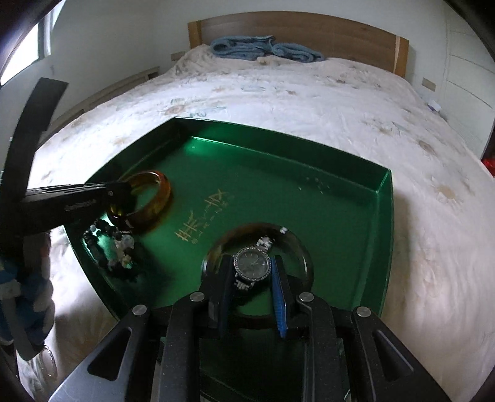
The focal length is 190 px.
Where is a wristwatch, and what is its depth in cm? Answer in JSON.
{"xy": [251, 261], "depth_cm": 11.4}
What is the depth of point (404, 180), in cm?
18.2
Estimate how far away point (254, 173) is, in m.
0.197
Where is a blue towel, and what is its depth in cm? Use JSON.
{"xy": [244, 48], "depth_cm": 89.0}
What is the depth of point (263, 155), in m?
0.216
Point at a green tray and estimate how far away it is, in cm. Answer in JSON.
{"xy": [231, 176], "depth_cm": 19.5}
